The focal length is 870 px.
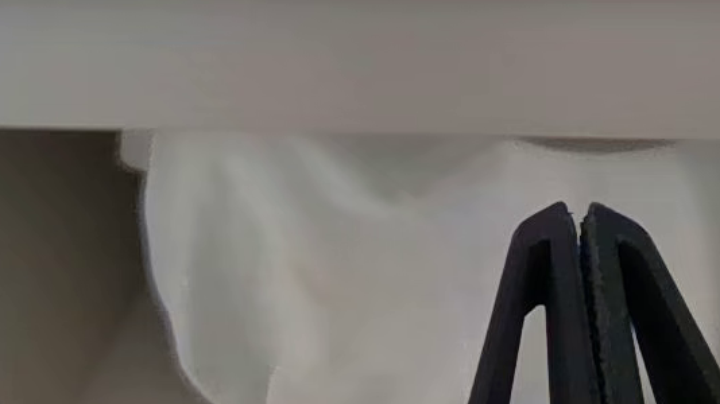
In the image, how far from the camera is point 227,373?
80.6 centimetres

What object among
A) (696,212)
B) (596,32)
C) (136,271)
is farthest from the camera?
(136,271)

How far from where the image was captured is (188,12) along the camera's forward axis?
0.463m

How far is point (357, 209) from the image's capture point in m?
0.670

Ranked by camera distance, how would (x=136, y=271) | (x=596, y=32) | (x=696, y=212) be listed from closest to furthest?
(x=596, y=32), (x=696, y=212), (x=136, y=271)

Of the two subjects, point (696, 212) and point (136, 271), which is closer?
point (696, 212)

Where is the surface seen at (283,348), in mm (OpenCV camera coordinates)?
(-63, 125, 767)

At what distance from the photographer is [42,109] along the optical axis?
1.774ft

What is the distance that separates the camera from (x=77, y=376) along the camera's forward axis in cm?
90.4

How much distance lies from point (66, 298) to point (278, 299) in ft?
0.855

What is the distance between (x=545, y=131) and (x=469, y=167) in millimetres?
171

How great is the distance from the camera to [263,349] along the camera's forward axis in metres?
0.779

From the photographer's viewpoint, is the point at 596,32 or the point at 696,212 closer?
the point at 596,32

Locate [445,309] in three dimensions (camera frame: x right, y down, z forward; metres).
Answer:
(0.069, 0.084, 0.691)

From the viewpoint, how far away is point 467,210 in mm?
643

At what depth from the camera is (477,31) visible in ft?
1.395

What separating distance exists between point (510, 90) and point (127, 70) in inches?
8.11

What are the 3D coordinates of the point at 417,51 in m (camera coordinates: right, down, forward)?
(0.030, -0.074, 0.443)

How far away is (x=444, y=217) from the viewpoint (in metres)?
0.652

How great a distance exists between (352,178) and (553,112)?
0.771 feet

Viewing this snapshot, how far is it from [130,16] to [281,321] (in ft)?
1.120

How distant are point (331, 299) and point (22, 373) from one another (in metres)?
0.307

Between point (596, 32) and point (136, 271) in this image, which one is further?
point (136, 271)
